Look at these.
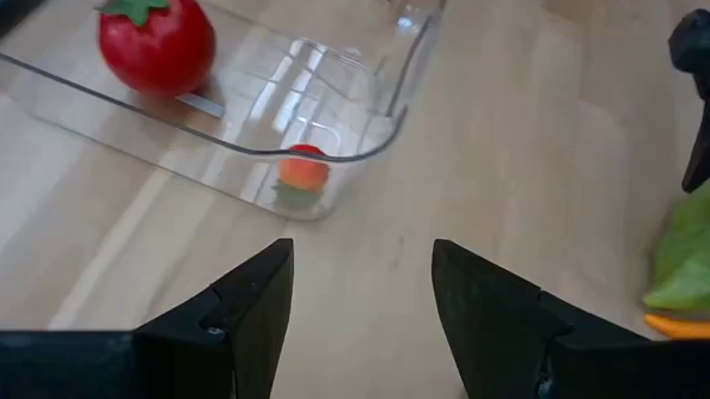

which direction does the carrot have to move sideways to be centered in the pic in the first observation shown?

left

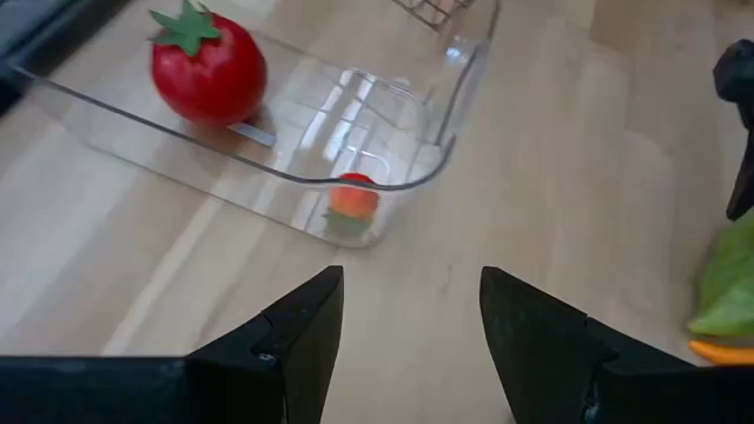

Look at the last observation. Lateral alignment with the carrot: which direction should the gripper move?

right

